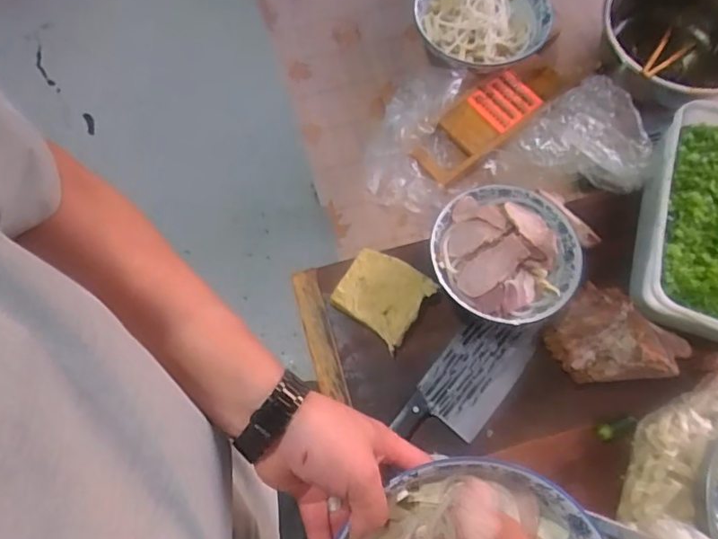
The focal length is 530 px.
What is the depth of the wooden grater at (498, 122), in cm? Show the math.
Edges: (426, 175), (547, 66)
Real size ~ 25.7 cm
Size in the image = sqrt((547 - 426)**2 + (175 - 66)**2) = 163 px
Distance = focal length * real size / size in the image = 530 * 25.7 / 163 = 83.6 cm
